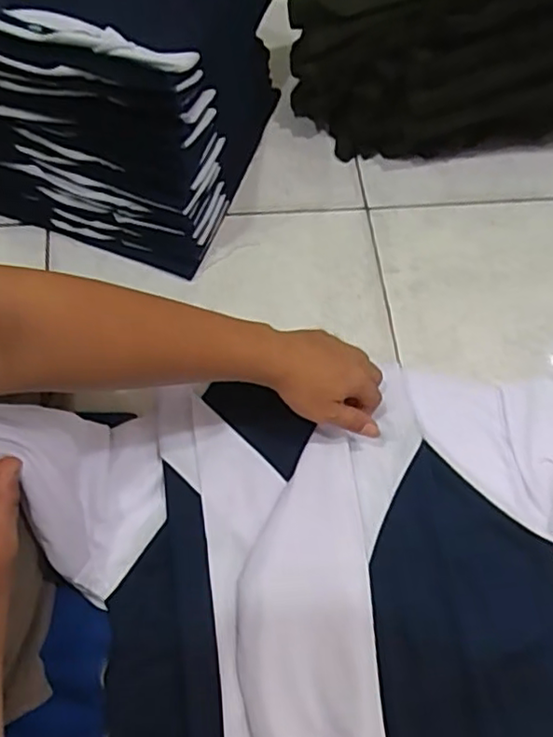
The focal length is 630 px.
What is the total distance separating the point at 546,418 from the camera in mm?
726

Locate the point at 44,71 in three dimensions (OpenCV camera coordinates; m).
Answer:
(-0.217, -0.275, 0.576)

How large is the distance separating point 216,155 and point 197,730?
2.039ft

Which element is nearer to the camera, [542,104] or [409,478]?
[409,478]

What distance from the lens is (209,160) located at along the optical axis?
73.7 cm

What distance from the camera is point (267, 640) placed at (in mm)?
574

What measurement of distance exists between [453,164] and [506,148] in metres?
0.074

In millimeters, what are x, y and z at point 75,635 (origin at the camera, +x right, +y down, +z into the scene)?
(-188, 250, 559)

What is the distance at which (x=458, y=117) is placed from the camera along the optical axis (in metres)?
0.849

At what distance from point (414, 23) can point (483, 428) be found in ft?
1.558

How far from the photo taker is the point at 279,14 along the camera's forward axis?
966 mm

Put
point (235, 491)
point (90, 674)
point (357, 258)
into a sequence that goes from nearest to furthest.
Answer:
point (90, 674) < point (235, 491) < point (357, 258)

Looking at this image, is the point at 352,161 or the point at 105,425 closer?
the point at 105,425

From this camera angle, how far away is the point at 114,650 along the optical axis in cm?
56.4

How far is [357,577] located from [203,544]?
151mm

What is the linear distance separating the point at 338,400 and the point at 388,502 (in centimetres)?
12.8

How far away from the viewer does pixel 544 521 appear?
66.9 cm

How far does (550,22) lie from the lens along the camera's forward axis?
80.7 cm

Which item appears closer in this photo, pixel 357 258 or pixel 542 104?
pixel 357 258

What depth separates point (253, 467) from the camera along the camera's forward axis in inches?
25.35

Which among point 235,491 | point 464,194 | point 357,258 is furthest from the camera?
point 464,194

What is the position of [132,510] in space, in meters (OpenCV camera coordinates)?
(-0.147, 0.145, 0.619)

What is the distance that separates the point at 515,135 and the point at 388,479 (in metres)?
0.514
